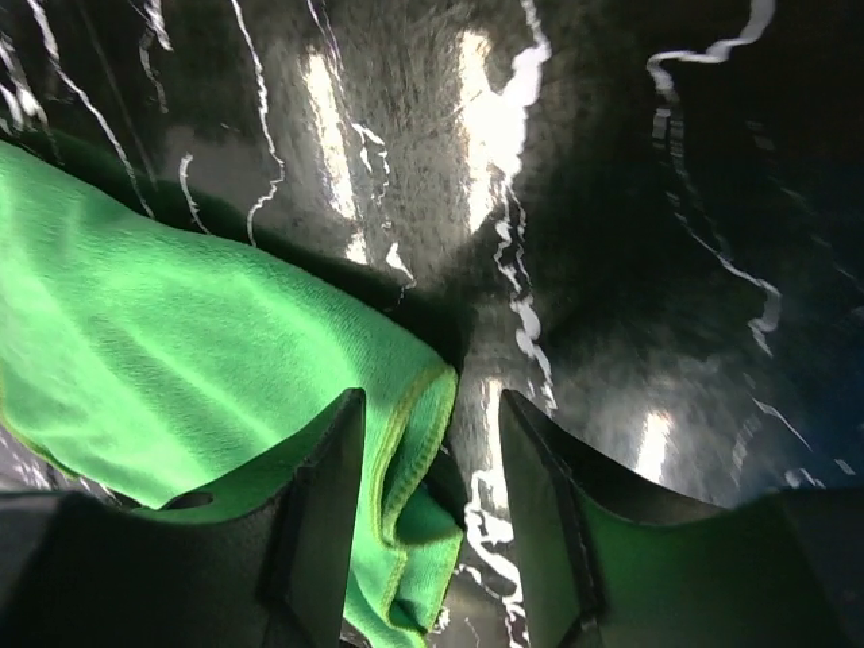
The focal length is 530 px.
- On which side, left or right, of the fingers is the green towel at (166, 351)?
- The answer is left.
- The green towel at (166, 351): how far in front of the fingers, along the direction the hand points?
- Close to 1.7 inches.
